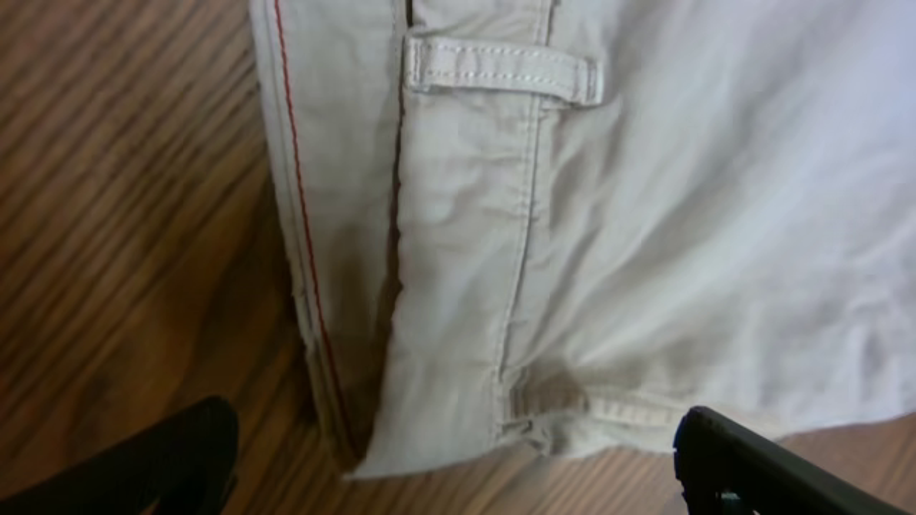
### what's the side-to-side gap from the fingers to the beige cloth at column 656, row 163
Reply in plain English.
To be in line with the beige cloth at column 656, row 163, the fingertips should slide 5.9 centimeters right.

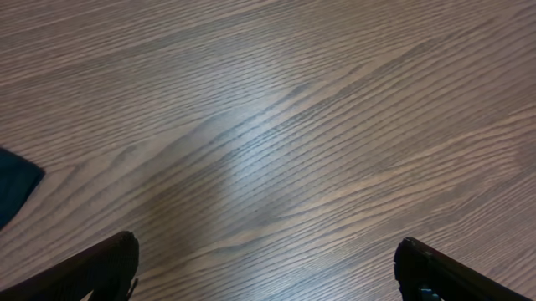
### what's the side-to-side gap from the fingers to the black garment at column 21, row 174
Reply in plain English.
To be in line with the black garment at column 21, row 174, the fingertips should slide 22.2 centimeters left.

